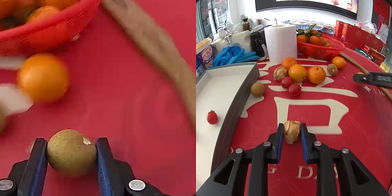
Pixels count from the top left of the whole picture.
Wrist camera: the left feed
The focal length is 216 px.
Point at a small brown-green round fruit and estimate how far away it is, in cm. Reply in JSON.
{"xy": [71, 157], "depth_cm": 10.0}
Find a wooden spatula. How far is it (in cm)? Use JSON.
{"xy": [191, 77], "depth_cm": 13.9}
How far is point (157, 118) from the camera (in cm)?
13.6
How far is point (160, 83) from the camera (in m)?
0.151
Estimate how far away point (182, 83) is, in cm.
13.8
